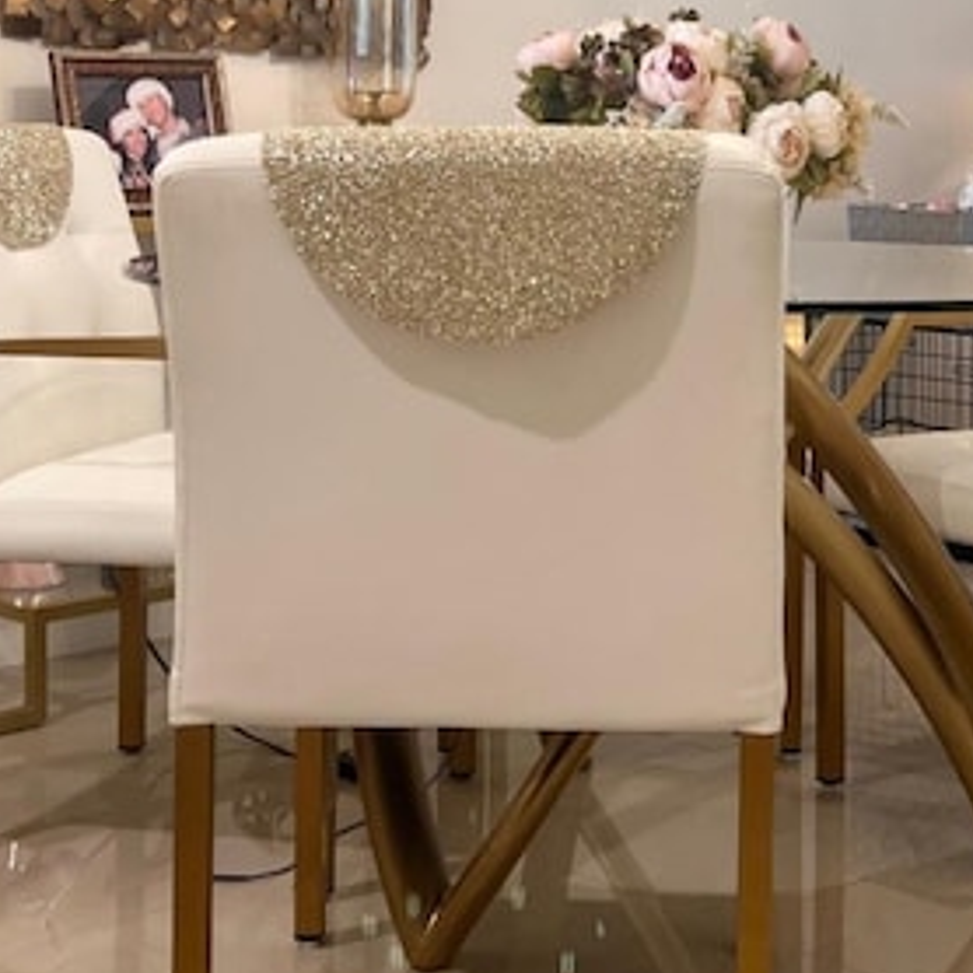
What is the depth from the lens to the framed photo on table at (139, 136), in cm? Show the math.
Edges: (55, 115), (226, 116)
Actual size across the line of sight ~ 29.6 cm
Size in the image = sqrt((226 - 55)**2 + (116 - 115)**2) = 171 px
Focal length ~ 2160 px
Distance = focal length * actual size / size in the image = 2160 * 29.6 / 171 = 373.9 cm
